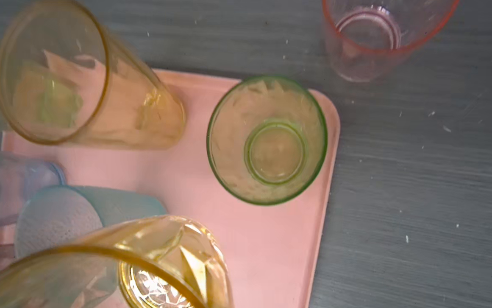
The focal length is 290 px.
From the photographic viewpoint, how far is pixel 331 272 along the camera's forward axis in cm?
26.8

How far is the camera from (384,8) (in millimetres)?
280

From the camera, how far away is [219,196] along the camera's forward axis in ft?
0.966

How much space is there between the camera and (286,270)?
0.274 m

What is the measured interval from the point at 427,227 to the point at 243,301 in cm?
18.8

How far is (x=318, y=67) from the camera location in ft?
0.946

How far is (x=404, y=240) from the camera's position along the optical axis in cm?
25.8

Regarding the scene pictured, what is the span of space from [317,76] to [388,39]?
0.228 ft

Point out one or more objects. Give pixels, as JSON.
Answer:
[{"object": "pink glass", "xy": [391, 0]}]

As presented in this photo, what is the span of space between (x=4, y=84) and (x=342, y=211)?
278 mm

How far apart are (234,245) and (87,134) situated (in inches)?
6.72

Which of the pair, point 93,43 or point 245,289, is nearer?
point 93,43

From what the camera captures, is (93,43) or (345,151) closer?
(93,43)

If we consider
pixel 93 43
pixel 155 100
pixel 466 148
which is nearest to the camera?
pixel 93 43

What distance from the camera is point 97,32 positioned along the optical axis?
0.572 feet

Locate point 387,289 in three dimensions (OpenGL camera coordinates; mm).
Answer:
(133, -121, -256)

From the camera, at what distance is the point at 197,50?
0.315m

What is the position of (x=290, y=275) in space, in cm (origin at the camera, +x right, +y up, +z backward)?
(4.4, -11.4, -27.2)
